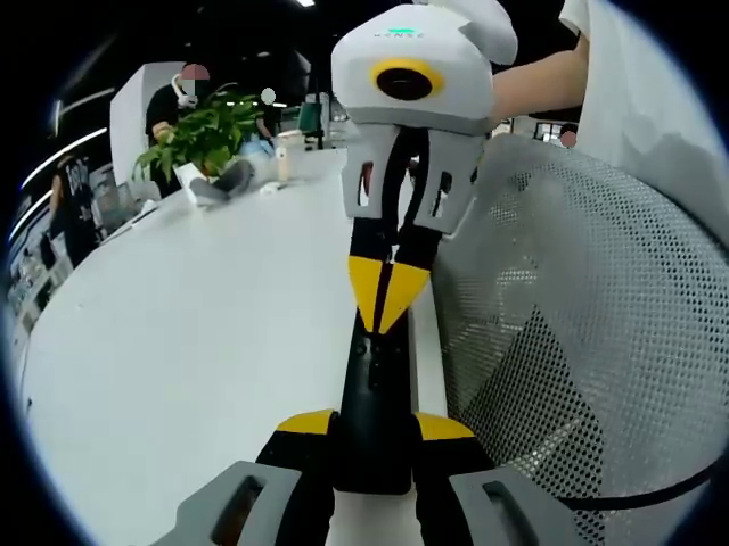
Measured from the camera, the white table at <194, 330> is 17 centimeters away.
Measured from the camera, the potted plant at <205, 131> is 36 centimeters away.
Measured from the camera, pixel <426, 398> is 13 centimeters away.
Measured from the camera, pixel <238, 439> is 11 centimeters away.
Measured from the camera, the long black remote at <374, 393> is 12 centimeters away.
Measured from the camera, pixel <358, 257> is 13 centimeters away.
